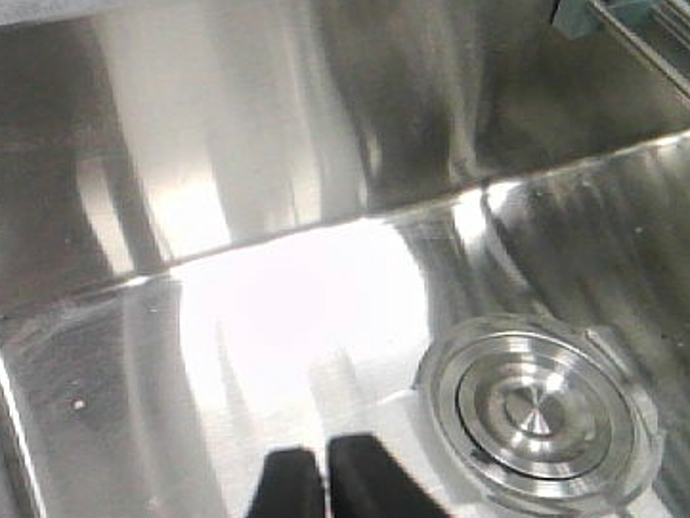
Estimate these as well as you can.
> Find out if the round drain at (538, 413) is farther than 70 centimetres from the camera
No
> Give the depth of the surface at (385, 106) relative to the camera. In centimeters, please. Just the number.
53.9
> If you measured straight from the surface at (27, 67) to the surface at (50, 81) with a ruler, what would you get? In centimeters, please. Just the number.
1.3
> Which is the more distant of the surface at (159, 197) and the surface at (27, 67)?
surface at (159, 197)
